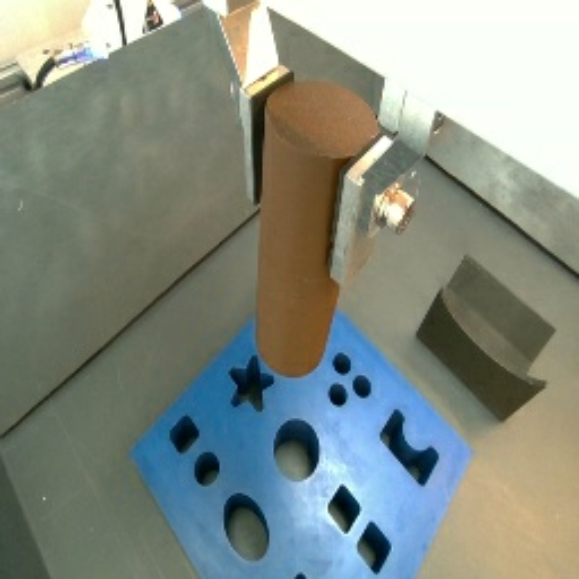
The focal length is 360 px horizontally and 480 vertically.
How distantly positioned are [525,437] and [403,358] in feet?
0.480

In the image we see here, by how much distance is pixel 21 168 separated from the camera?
33.5cm

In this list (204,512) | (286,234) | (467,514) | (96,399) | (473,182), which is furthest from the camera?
(473,182)

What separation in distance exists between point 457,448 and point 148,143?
0.420m

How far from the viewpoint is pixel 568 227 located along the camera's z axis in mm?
487

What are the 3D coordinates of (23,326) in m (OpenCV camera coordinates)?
(-0.268, 0.027, 0.363)

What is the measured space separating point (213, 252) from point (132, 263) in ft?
0.357

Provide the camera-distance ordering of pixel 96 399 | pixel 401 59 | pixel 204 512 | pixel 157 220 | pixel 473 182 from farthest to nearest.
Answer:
pixel 473 182
pixel 157 220
pixel 96 399
pixel 204 512
pixel 401 59

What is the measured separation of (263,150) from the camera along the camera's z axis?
0.145m

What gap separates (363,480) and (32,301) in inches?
14.08

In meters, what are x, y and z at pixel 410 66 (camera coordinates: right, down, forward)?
(0.027, -0.036, 0.075)

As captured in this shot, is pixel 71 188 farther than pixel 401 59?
Yes

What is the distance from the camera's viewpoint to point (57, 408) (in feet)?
1.272

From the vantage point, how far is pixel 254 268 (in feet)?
1.585

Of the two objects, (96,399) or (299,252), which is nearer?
(299,252)

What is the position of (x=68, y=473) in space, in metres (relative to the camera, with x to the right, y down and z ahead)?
(-0.219, 0.140, 0.359)

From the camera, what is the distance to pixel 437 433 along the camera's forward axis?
0.343 metres

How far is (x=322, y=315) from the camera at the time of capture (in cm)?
16.6

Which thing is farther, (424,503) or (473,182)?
(473,182)

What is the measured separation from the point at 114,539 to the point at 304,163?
34.6cm

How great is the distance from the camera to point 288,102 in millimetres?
132

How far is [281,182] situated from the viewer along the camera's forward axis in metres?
0.127

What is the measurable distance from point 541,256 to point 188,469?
530 millimetres
